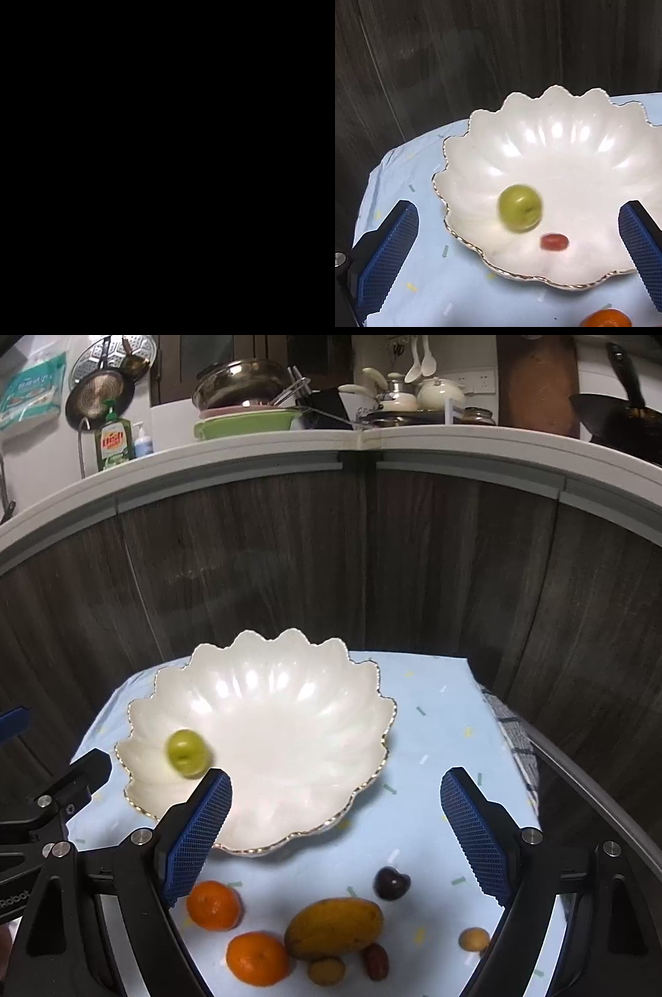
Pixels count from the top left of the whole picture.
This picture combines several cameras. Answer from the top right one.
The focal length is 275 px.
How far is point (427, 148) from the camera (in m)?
0.419
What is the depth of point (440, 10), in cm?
43.1
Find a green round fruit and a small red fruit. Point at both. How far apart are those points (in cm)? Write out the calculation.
Green round fruit: pixel (520, 208), depth ≈ 26.7 cm
Small red fruit: pixel (554, 241), depth ≈ 26.5 cm
Offset in the image plane ≈ 5.1 cm
Depth offset = 26.7 - 26.5 = 0.2 cm
Straight-line distance = √(offset in the image plane² + depth offset²) = √(5.1² + 0.2²) = 5.1 cm
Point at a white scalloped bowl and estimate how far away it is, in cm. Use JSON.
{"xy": [562, 138], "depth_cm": 39.3}
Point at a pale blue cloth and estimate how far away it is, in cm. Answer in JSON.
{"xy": [450, 316], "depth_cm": 21.9}
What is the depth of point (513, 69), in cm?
60.8
